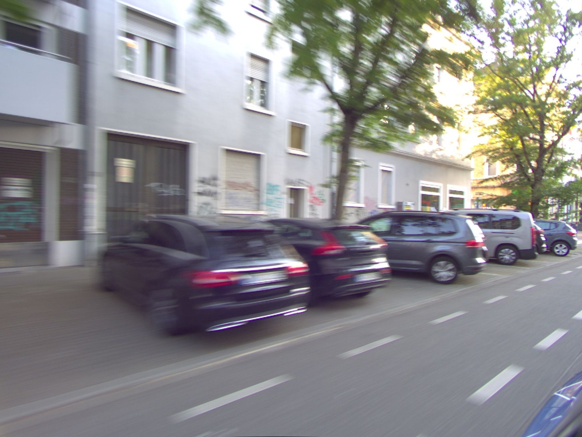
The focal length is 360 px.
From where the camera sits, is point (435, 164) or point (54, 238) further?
point (435, 164)

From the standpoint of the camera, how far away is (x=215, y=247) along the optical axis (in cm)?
408

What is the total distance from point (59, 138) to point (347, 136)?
6717 mm

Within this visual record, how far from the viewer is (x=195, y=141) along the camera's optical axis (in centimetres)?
1097

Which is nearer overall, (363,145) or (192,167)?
(363,145)

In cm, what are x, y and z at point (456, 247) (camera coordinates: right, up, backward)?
(379, -64, -846)

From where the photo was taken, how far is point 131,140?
9829 millimetres

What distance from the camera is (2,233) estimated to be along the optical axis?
786 centimetres

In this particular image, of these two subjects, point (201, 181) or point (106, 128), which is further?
point (201, 181)

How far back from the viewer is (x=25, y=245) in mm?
8157

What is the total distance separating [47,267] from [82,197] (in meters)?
1.78

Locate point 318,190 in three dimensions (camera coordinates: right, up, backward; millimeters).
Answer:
(1088, 1107, -14701)

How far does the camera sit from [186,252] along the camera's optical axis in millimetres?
4305

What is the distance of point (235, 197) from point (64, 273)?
18.5ft

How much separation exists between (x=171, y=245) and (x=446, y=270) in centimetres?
656

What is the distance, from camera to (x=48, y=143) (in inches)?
329

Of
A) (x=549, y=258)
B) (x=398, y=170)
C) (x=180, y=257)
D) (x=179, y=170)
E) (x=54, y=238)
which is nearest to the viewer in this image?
(x=180, y=257)

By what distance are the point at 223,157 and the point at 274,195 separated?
235 centimetres

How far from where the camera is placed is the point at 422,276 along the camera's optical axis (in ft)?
30.2

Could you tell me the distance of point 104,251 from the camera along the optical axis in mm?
6355

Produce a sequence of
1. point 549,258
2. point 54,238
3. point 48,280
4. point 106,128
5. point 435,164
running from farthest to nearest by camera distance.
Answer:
point 435,164
point 549,258
point 106,128
point 54,238
point 48,280

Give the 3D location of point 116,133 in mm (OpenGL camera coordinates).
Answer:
(-4724, 2213, -9569)

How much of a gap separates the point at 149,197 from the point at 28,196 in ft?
9.50
